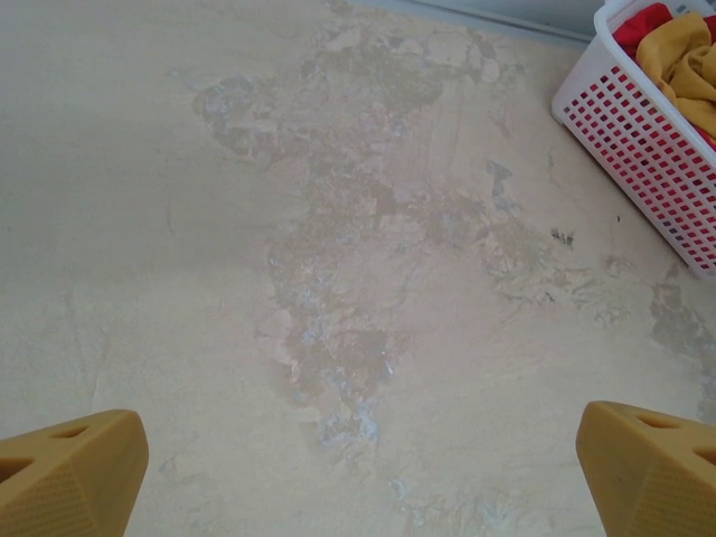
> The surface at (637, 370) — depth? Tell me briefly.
In camera coordinates, the surface at (637, 370) has a depth of 41.0cm.
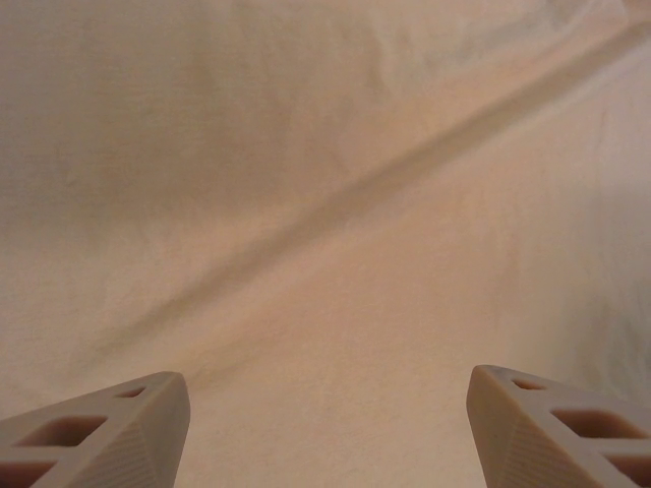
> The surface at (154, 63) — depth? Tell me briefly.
In camera coordinates, the surface at (154, 63) has a depth of 16.8cm.
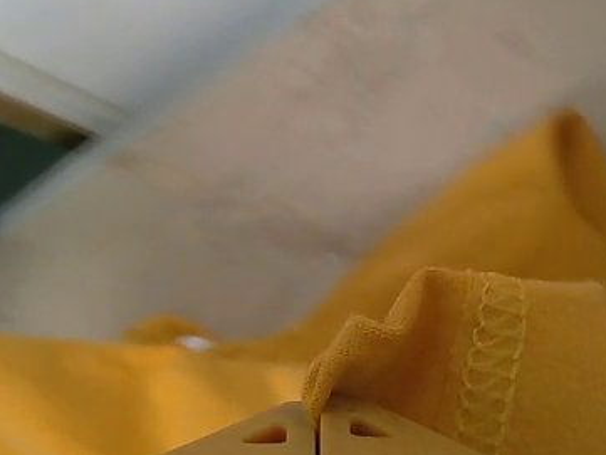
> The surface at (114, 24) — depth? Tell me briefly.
In camera coordinates, the surface at (114, 24) has a depth of 70.6cm.
